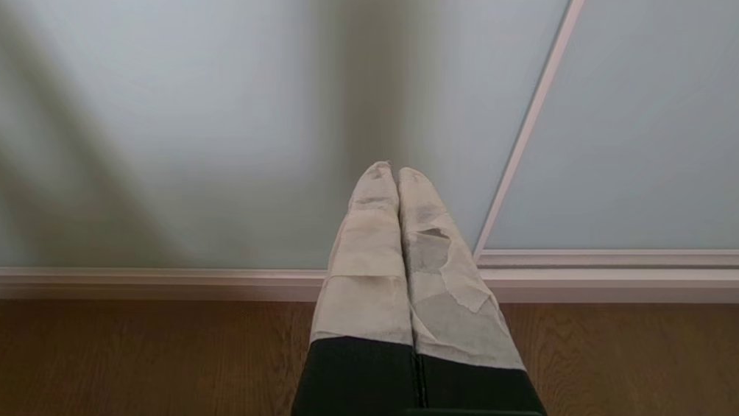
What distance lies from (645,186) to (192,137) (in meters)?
0.56

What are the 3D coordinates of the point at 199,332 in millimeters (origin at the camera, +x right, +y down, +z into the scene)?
(-282, 205, 772)

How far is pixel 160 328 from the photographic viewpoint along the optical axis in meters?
0.77

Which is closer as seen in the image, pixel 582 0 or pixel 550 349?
pixel 582 0

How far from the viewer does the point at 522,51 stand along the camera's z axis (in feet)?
1.43

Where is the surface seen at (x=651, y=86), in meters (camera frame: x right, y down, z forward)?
(0.277, -0.120, 0.479)

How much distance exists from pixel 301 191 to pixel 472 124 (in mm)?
225

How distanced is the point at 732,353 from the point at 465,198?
2.063 feet

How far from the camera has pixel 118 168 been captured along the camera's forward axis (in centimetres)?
55.6

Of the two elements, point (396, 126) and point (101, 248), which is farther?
point (101, 248)

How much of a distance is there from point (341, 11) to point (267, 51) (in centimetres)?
7.8

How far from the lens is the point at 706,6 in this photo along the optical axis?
0.41 metres

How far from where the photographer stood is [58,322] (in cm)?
76.8

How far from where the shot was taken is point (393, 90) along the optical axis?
1.543 feet

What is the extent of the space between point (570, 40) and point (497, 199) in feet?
0.77

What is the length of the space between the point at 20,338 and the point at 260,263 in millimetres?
415

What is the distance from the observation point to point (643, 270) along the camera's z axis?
0.81 metres

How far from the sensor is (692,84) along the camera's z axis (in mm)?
480

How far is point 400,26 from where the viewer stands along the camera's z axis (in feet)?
1.36

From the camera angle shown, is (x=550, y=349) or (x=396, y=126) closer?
(x=396, y=126)

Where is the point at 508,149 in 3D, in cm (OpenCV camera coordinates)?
(15.6, -6.6, 54.6)
